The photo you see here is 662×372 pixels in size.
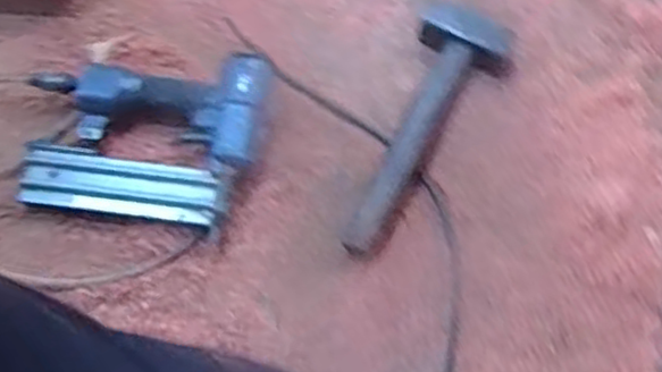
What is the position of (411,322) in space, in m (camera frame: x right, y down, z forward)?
(0.081, 0.137, 0.796)

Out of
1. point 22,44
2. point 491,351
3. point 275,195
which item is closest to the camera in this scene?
point 491,351

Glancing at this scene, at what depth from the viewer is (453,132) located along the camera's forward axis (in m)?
0.907

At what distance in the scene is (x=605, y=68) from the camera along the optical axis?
0.949 m

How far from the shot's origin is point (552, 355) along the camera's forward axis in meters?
0.787

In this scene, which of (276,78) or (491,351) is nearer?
(491,351)

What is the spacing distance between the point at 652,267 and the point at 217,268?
18.11 inches

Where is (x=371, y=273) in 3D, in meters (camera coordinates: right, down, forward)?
(0.044, 0.092, 0.833)

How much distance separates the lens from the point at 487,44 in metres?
0.954

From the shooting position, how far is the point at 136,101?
0.879 metres

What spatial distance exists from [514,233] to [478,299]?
8.7cm

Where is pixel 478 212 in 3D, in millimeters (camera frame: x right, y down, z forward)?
(162, 29, 858)

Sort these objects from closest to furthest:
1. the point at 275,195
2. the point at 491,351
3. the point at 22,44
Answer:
the point at 491,351, the point at 275,195, the point at 22,44

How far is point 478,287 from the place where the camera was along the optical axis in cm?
81.3

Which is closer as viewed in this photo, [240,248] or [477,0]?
[240,248]

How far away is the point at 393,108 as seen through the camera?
0.927 m

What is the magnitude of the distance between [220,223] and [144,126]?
14.7 centimetres

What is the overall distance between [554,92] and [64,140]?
568 millimetres

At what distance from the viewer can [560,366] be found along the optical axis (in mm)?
781

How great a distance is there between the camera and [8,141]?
2.988 feet

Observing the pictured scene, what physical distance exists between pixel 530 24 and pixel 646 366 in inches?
17.40

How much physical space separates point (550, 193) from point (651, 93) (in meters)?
0.200
